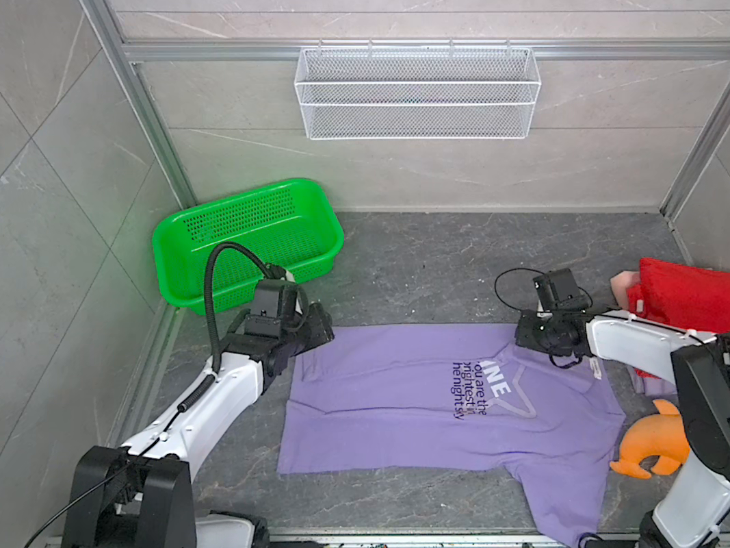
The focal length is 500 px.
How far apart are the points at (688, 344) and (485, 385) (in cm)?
45.3
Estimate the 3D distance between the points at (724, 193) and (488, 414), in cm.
69.5
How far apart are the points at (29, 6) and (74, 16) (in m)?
0.11
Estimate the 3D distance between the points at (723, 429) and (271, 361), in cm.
50.4
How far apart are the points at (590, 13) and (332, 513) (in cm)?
96.5
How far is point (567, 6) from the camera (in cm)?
89.0
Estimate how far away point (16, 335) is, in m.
0.72
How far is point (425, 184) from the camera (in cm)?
120.5
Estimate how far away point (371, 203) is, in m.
1.25
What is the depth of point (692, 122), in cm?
107.7
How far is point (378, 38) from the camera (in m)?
0.93
